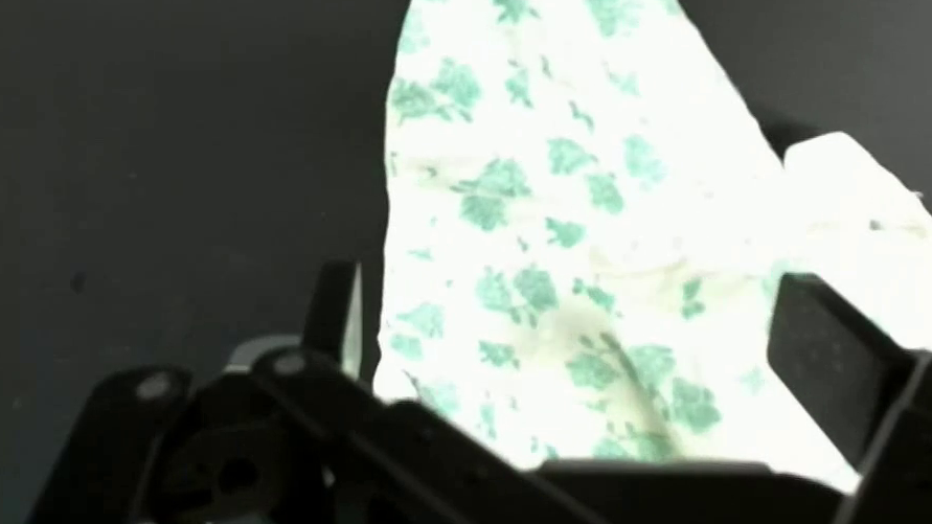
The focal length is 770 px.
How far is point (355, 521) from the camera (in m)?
0.097
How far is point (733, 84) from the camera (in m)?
0.201
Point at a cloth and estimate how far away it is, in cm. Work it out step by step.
Position in the image: (605, 218)
Edges: (387, 168), (921, 203)
Size in the image = √((921 − 387)² + (203 − 168)²) = 535 px
Real size ≈ 13.8 cm
Distance = focal length × real size / size in the image = 770 × 13.8 / 535 = 19.9 cm
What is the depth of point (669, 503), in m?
0.090
